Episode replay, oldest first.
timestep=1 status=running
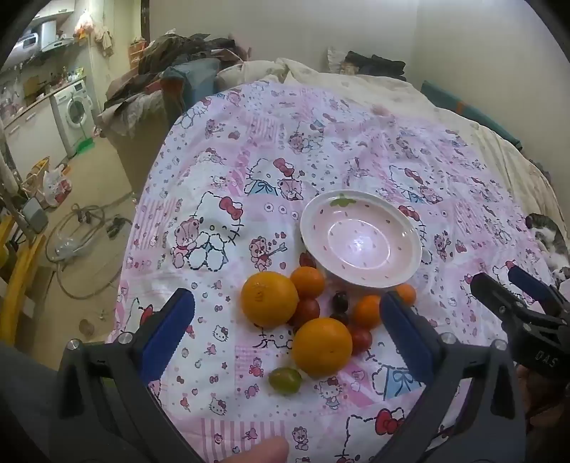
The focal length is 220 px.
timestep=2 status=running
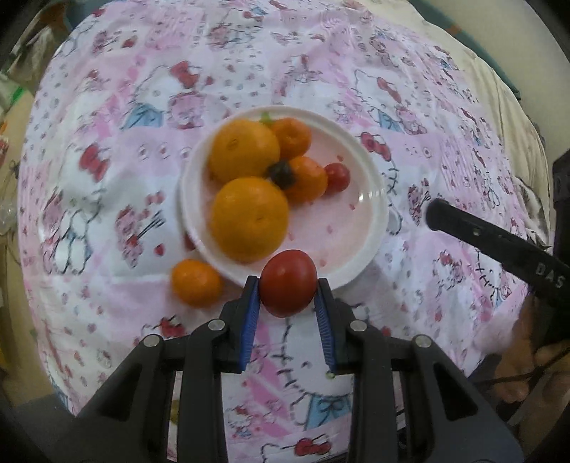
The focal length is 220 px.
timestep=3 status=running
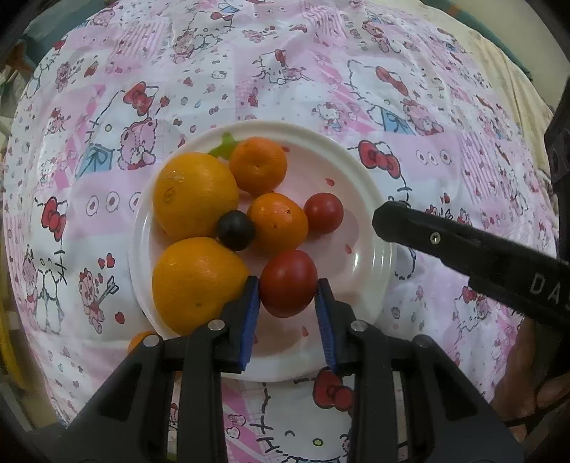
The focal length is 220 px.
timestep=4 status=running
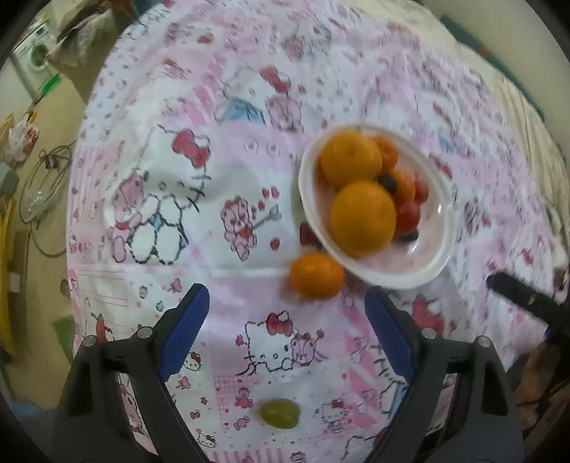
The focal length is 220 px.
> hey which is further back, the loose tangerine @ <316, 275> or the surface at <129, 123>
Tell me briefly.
Probably the surface at <129, 123>.
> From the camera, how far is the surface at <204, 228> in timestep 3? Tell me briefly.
Roughly 12.7 centimeters from the viewpoint.
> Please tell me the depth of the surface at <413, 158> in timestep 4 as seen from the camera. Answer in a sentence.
It's roughly 24.4 centimeters from the lens.
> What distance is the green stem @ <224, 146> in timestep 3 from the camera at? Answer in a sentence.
The depth is 17.0 centimeters.
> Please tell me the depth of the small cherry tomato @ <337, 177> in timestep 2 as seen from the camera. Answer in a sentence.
I'd say 20.9 centimeters.
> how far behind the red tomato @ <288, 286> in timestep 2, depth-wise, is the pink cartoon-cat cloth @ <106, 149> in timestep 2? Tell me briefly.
By about 5.3 centimeters.
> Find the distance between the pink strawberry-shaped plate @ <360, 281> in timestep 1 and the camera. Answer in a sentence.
That's 25.9 centimeters.
